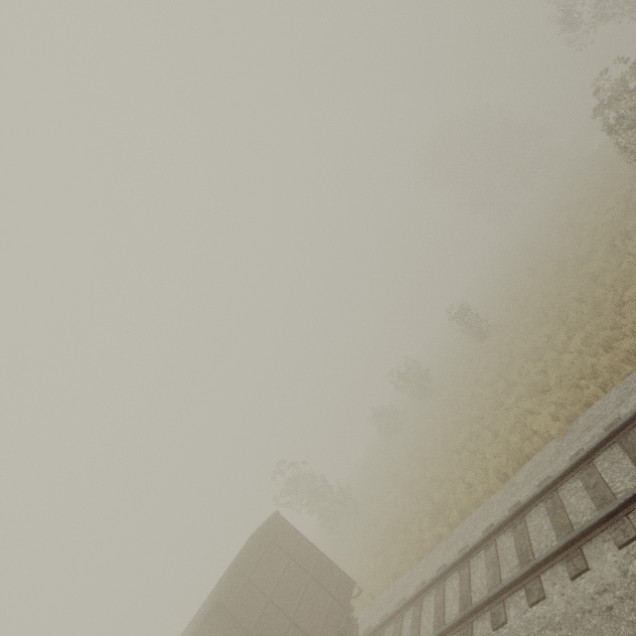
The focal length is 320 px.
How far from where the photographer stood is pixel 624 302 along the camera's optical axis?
10914 millimetres

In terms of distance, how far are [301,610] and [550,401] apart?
10273mm

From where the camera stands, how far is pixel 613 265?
1233 cm

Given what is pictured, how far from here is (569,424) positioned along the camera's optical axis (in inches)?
341

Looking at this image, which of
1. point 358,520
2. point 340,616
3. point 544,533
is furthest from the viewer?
point 358,520

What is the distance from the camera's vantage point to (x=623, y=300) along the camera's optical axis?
431 inches

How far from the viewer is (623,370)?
26.7 feet

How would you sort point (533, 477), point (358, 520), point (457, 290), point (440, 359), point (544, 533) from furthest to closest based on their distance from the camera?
point (457, 290), point (440, 359), point (358, 520), point (533, 477), point (544, 533)

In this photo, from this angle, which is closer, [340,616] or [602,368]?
[602,368]

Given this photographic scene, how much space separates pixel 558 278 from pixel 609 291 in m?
5.34

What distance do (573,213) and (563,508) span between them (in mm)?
22990

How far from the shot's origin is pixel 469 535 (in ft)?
30.9

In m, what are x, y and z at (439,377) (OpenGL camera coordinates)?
(10.36, -5.03, -27.06)

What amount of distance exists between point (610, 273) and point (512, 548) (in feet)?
35.4

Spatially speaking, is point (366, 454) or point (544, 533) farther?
point (366, 454)

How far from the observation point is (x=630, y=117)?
12.9 metres

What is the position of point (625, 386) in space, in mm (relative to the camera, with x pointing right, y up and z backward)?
(7420, -1642, -7672)

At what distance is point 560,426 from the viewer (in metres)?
8.64

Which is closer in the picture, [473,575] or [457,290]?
[473,575]

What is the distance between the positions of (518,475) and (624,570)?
4334 millimetres

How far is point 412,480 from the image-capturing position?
17.8 m
